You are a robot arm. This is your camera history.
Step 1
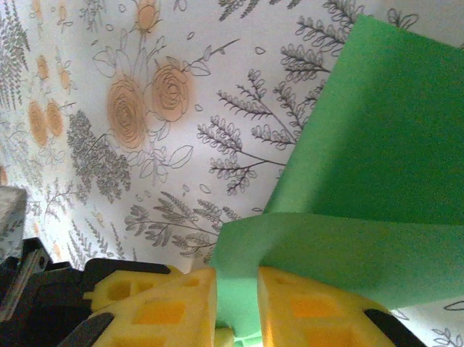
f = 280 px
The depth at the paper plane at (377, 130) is 78 millimetres.
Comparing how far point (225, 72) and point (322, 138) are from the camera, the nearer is point (322, 138).
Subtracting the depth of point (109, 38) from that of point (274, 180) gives -48 millimetres.
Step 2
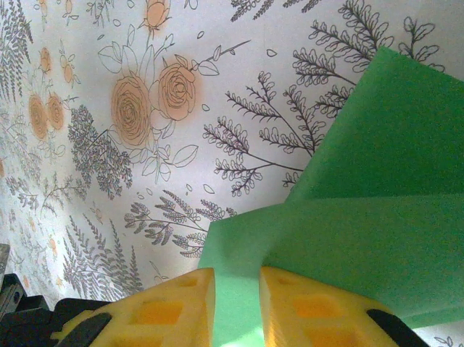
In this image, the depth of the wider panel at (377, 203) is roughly 76 millimetres.
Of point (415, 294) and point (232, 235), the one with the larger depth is point (232, 235).
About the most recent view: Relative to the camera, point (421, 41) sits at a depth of 73 millimetres.
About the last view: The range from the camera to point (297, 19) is 92 millimetres.
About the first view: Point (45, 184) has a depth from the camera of 272 millimetres.
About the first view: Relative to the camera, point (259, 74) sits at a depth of 102 millimetres.
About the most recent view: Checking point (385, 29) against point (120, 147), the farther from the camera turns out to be point (120, 147).
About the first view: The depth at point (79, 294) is 117 millimetres.
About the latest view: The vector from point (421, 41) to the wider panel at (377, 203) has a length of 44 millimetres.
